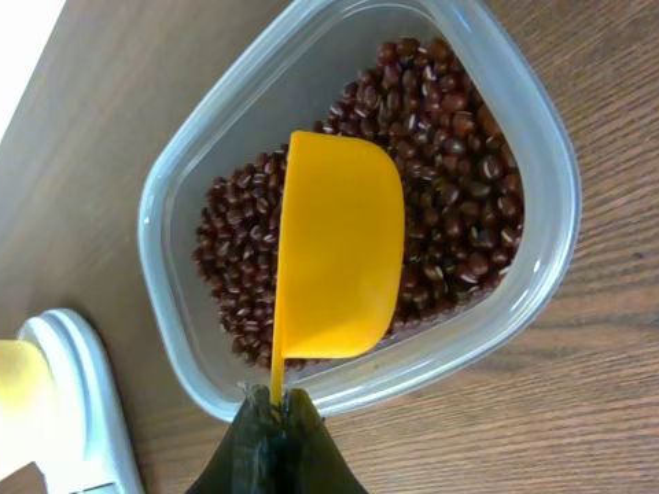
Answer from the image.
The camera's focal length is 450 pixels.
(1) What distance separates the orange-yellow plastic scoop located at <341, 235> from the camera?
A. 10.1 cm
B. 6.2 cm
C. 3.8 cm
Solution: A. 10.1 cm
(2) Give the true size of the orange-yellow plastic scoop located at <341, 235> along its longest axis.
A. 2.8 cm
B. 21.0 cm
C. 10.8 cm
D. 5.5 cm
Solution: D. 5.5 cm
